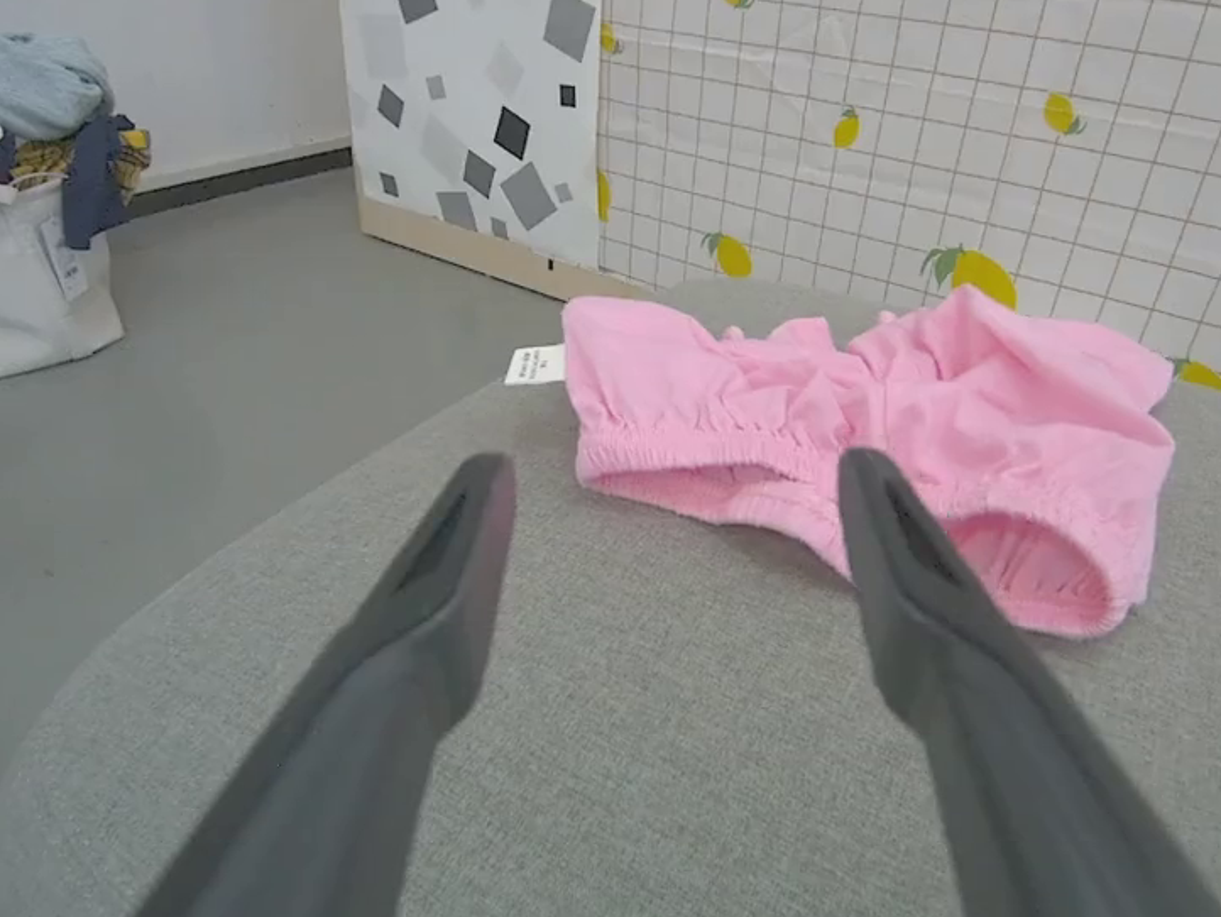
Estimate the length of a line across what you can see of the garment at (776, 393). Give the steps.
Physical span: about 23.6 cm
Endpoints: (565, 332), (1156, 503)
Span in pixels = sqrt((1156 - 565)^2 + (503 - 332)^2) = 615 px
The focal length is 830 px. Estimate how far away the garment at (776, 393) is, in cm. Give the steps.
Distance = focal length * physical span / span in pixels = 830 * 23.6 / 615 = 31.9 cm
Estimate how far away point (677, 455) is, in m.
0.320
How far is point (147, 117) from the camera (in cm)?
158.6
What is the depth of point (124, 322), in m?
1.312
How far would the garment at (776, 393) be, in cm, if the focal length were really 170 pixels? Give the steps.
Distance = focal length * physical span / span in pixels = 170 * 23.6 / 615 = 6.5 cm
